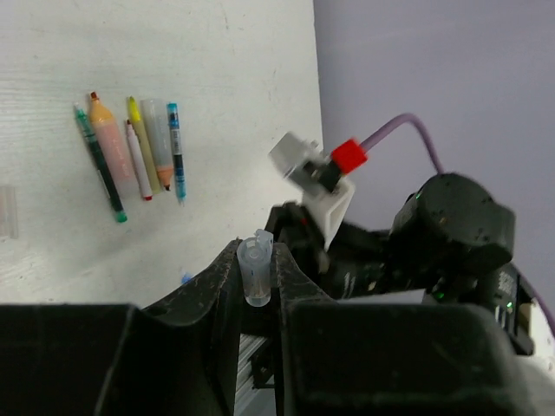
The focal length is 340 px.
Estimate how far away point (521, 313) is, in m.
0.283
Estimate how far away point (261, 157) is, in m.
0.559
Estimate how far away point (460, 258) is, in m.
0.230
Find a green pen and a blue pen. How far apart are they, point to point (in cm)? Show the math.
Green pen: at (83, 121), depth ≈ 31.6 cm
Blue pen: at (172, 107), depth ≈ 39.6 cm
Offset across the image ≈ 7.0 cm
Depth offset = 39.6 - 31.6 = 8.0 cm
Total distance = sqrt(offset across the image^2 + depth offset^2) = sqrt(7.0^2 + 8.0^2) = 10.6 cm
